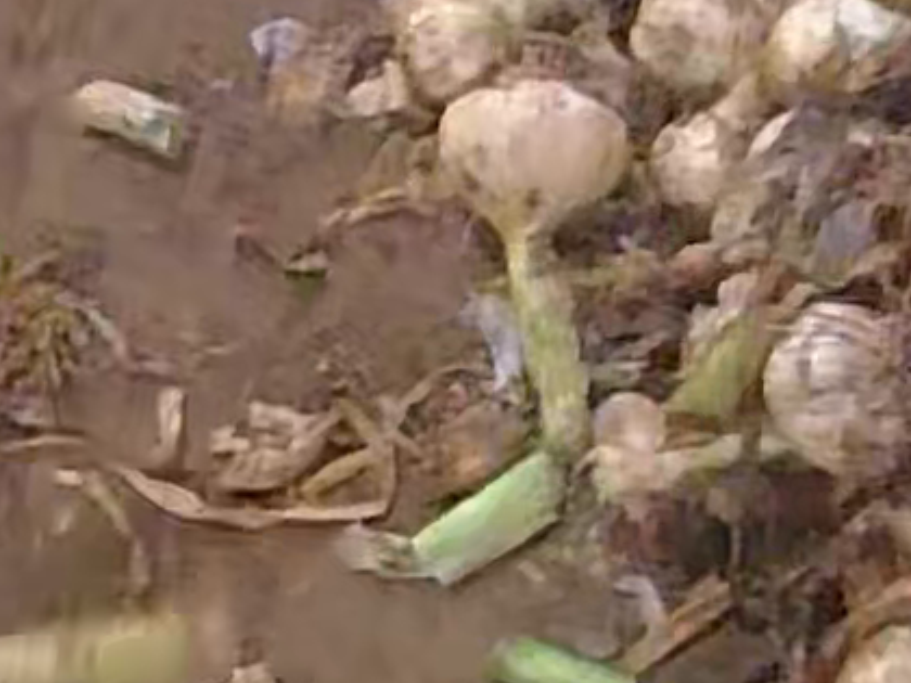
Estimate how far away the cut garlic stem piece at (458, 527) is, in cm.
40.2
